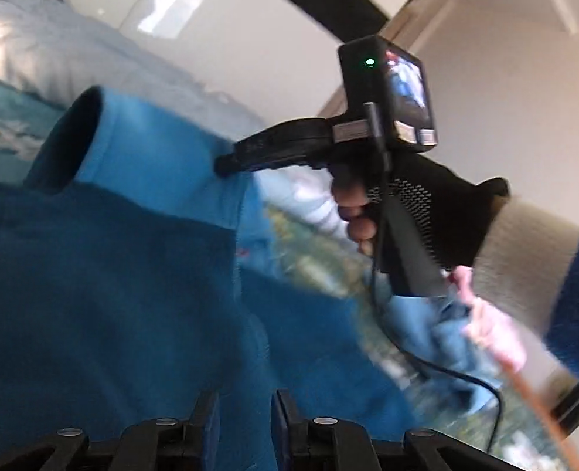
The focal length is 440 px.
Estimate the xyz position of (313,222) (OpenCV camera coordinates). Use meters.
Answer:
(0.042, -0.024, 0.760)

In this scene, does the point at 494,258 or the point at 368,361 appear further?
the point at 368,361

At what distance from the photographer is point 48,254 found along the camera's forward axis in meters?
0.22

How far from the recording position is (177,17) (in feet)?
5.40

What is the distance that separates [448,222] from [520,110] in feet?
8.94

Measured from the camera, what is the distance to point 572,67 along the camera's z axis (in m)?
2.25

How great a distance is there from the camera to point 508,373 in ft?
3.07

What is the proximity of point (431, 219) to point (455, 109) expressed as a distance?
2968 mm

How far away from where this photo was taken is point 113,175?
1.064 feet

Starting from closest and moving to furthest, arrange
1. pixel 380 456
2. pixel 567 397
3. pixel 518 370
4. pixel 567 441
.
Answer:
pixel 380 456 → pixel 567 441 → pixel 518 370 → pixel 567 397

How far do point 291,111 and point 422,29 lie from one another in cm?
217.9

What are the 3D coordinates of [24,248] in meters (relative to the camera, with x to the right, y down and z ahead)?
(-0.142, 0.003, 0.206)

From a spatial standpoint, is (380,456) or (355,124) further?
(355,124)

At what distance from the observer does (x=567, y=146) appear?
214.7 cm

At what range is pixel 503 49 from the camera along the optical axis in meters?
2.71

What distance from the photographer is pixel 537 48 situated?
2488mm

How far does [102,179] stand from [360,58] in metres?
0.21

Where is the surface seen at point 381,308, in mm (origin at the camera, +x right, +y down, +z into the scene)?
(132, 101, 610)

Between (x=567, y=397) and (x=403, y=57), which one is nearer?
(x=403, y=57)

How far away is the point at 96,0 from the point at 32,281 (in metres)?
1.73

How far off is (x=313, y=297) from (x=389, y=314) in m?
0.19

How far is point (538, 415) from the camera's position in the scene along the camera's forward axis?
31.97 inches

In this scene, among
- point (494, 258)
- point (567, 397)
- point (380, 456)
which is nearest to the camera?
point (380, 456)
